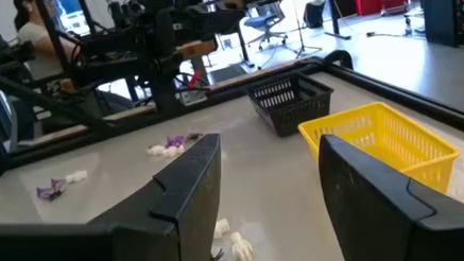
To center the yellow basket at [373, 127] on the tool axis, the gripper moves 0.148 m right and 0.135 m down.
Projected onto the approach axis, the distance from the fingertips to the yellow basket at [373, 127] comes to 0.302 m.
